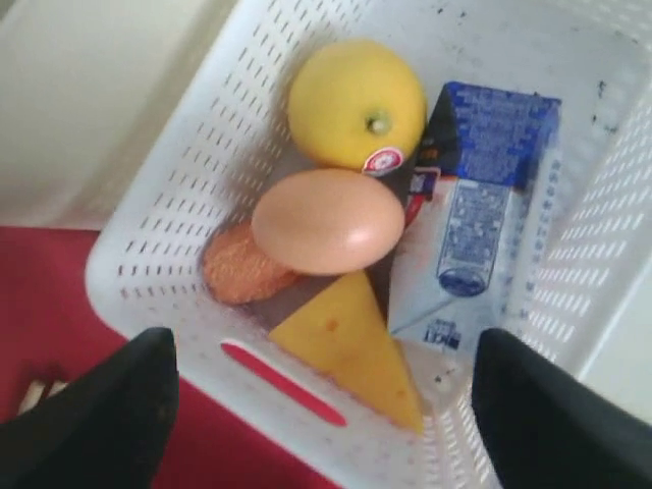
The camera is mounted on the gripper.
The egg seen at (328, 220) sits 18.0 cm from the camera.
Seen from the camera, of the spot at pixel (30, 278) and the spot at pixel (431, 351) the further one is the spot at pixel (30, 278).
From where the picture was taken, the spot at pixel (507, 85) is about 22.9 cm away.
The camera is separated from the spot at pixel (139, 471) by 8.8 cm.
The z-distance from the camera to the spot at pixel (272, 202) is 18.9 cm.
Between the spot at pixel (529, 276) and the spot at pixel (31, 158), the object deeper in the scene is the spot at pixel (529, 276).
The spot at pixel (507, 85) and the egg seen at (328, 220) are 11.4 cm apart.
